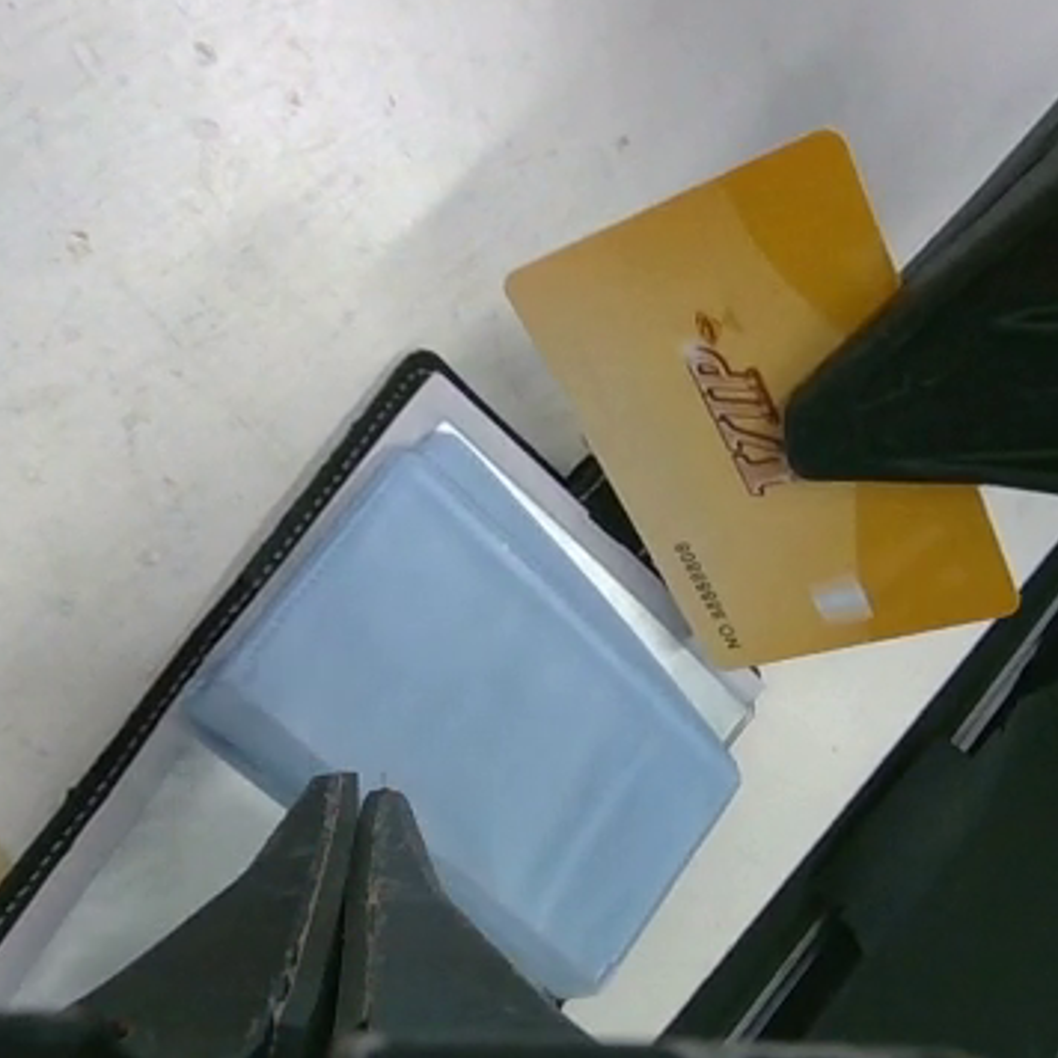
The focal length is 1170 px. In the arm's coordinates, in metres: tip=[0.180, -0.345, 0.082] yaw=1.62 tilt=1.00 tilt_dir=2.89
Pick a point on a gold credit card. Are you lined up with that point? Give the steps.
Gold credit card: at (679, 322)
Spot straight below the gripper: (221, 790)
Gap right in the picture ≈ 0.052 m
Gap up in the picture ≈ 0.073 m
Picture right, in the arm's axes = (cos(yaw), sin(yaw)) = (cos(1.62), sin(1.62)) = (-0.049, 0.999)
Picture up, in the arm's axes = (-sin(yaw), cos(yaw)) = (-0.999, -0.049)
Move = gap right × picture right + gap up × picture up = 0.052 × (-0.049, 0.999) + 0.073 × (-0.999, -0.049) = (-0.075, 0.048) m
New position = tip + move = (0.180, -0.345) + (-0.075, 0.048) = (0.105, -0.297) m
Distance to move = √((-0.075)² + 0.048²) = 0.089 m
Lined up (within 0.02 m)? 0.089 ≥ 0.02, so no
